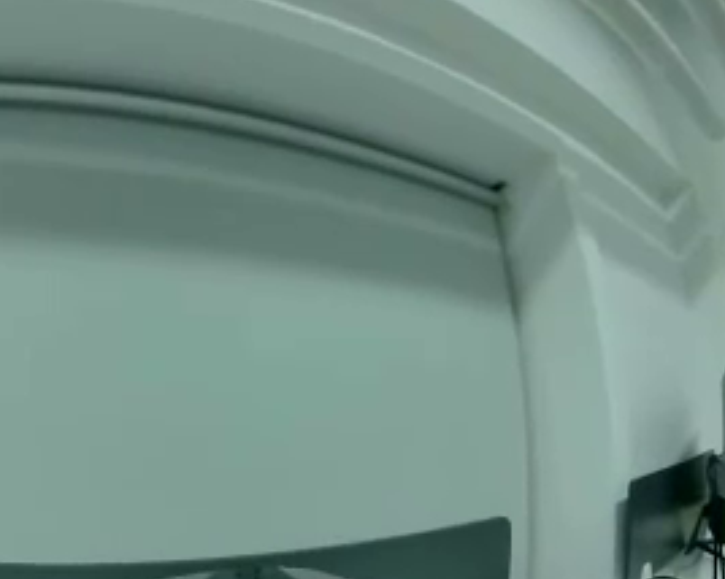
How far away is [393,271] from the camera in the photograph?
0.905 meters

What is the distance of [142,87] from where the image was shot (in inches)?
27.64

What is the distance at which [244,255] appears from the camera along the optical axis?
72.2cm

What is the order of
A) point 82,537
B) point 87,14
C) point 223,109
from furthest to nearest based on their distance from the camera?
point 223,109 → point 87,14 → point 82,537

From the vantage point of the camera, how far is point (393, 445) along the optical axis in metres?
0.763

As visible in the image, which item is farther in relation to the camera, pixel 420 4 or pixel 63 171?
pixel 420 4

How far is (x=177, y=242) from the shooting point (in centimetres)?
65.9

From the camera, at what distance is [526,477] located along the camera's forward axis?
0.953 meters

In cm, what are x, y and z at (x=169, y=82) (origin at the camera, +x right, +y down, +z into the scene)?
(-34.8, -41.6, 71.0)

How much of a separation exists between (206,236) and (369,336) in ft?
1.190

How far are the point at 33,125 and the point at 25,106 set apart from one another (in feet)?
0.172

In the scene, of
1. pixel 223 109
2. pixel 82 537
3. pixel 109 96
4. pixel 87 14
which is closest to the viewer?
pixel 82 537

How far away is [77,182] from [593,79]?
1.454 m

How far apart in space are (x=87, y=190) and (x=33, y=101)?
22.8cm

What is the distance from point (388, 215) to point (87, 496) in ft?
2.681

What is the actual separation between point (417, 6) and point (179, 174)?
64.5 centimetres

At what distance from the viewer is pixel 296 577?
87 mm

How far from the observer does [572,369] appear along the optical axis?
37.84 inches

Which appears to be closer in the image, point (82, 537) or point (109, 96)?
point (82, 537)

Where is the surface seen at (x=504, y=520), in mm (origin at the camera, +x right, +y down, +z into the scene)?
(211, 309, 521)

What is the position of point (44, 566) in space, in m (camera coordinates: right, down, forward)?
(-0.256, 0.229, 0.223)

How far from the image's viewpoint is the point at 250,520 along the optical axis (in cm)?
56.5

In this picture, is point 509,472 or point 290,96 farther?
point 509,472
